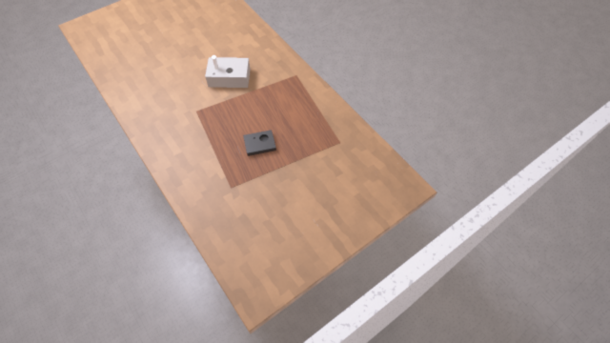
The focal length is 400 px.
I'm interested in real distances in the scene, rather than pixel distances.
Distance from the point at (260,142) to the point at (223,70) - 26 centimetres
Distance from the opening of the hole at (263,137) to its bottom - 1 centimetre
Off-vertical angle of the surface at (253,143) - 89 degrees
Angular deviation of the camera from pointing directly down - 30 degrees
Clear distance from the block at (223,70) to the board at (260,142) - 18 centimetres
